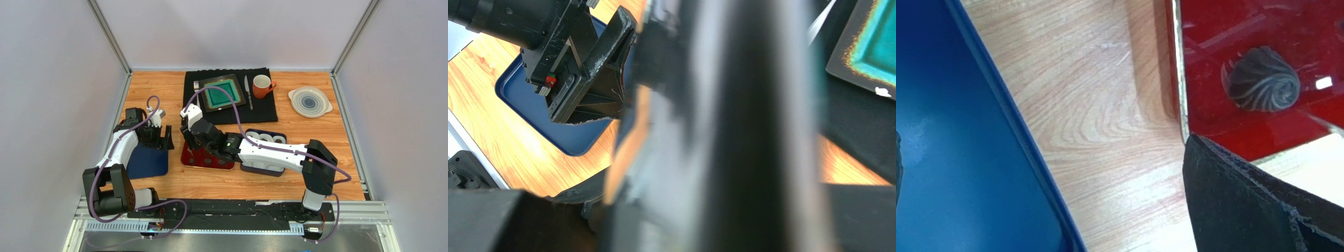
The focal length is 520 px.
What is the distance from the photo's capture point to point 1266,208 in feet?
0.325

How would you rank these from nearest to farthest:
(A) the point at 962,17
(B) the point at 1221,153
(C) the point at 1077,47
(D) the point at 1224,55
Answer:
(B) the point at 1221,153
(A) the point at 962,17
(C) the point at 1077,47
(D) the point at 1224,55

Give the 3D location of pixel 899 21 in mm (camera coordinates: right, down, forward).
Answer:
(-77, -36, 171)

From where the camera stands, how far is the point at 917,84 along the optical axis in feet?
0.601

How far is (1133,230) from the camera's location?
0.846ft

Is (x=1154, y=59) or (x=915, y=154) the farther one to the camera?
(x=1154, y=59)

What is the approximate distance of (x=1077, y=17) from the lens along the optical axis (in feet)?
0.654

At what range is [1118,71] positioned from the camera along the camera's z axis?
0.713 ft

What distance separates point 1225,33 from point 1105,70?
2.19 inches

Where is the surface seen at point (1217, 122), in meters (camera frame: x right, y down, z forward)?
(0.043, -0.002, 0.247)

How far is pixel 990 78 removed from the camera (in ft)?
0.634

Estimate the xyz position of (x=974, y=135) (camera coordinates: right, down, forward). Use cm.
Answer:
(-5.8, 0.4, 20.1)

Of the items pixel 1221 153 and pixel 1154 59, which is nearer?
pixel 1221 153

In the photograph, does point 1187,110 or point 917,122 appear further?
point 1187,110

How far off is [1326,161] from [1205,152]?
0.594 feet

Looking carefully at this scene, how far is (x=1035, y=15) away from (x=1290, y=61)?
0.124 metres

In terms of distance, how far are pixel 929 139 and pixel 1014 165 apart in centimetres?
3.7

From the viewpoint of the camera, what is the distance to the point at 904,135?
0.619 feet

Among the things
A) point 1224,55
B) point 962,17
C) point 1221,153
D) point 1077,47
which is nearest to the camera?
point 1221,153

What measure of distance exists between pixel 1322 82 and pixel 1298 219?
18.7cm

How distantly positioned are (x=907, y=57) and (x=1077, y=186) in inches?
3.74

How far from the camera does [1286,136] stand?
26.5 cm

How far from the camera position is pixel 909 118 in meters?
0.187
